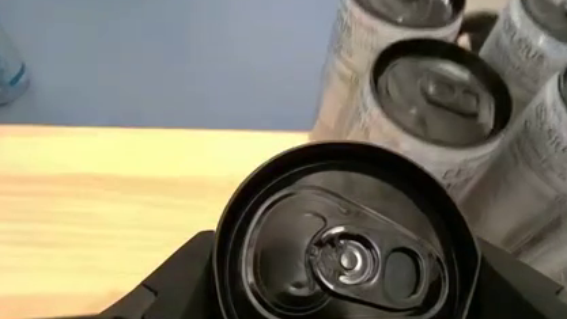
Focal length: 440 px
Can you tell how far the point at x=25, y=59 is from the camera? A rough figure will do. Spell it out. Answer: forty-two centimetres
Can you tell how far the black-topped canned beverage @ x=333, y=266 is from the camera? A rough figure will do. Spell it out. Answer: nine centimetres
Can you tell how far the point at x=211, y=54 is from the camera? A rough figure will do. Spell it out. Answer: forty-four centimetres
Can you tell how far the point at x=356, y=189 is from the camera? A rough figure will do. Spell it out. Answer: ten centimetres
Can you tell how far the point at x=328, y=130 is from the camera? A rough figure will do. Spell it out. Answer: twenty-five centimetres
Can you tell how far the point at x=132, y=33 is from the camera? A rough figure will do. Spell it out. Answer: forty-five centimetres
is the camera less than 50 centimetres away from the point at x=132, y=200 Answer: yes
